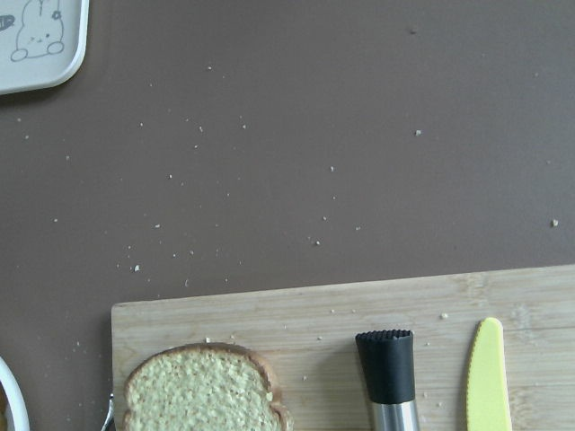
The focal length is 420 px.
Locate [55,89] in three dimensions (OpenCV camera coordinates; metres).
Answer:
(-0.208, -0.111, 0.369)

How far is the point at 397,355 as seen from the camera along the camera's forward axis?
222 millimetres

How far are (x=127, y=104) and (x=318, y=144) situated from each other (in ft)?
0.553

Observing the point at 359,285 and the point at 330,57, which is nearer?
the point at 359,285

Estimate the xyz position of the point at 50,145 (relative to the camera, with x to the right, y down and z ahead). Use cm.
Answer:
(-20.7, -6.0, 36.2)

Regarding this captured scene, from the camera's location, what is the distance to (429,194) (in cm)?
27.6

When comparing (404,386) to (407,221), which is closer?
(404,386)

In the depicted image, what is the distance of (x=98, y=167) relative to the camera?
346mm

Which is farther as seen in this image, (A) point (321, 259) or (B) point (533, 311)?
(A) point (321, 259)

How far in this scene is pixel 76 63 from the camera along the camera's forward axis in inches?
14.03

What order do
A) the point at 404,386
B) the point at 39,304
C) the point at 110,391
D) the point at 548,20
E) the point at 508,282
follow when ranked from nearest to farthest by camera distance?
the point at 404,386, the point at 508,282, the point at 548,20, the point at 110,391, the point at 39,304

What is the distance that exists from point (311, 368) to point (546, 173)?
192 mm

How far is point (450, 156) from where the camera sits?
27.7cm

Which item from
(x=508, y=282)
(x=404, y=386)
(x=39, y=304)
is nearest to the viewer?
(x=404, y=386)

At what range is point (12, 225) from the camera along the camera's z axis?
36.0 cm

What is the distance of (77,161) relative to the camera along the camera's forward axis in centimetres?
35.2

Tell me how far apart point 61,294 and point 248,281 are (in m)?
0.161

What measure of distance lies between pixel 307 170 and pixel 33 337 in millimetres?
260

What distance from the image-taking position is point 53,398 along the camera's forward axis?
32.4 centimetres

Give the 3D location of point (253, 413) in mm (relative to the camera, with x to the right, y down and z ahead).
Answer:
(-21, 119, 247)

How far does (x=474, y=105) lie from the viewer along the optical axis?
278mm

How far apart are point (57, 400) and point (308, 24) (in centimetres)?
34.9

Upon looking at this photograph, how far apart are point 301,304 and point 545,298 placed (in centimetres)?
14.3
